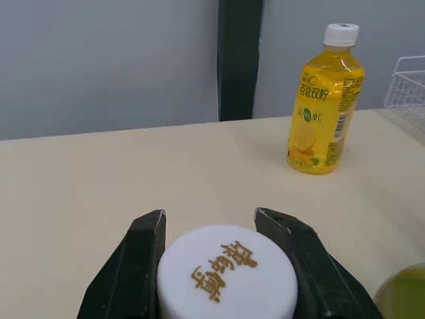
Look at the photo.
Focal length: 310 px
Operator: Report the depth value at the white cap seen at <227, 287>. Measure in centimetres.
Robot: Approx. 6 centimetres.
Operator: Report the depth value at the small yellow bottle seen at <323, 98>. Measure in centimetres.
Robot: Approx. 32 centimetres.
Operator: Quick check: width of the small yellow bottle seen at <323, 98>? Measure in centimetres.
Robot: Approx. 6 centimetres.
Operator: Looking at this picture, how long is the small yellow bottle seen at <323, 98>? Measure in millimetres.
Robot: Approx. 160 millimetres.
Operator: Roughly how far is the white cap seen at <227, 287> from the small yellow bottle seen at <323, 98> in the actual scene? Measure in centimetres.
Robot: Approx. 31 centimetres.
